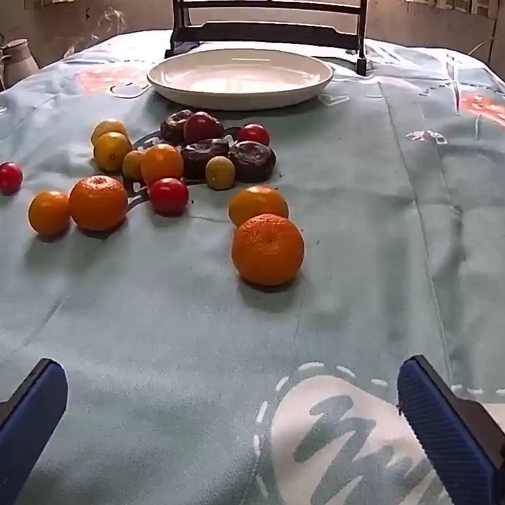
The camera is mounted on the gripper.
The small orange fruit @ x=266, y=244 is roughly 1.7 in across.
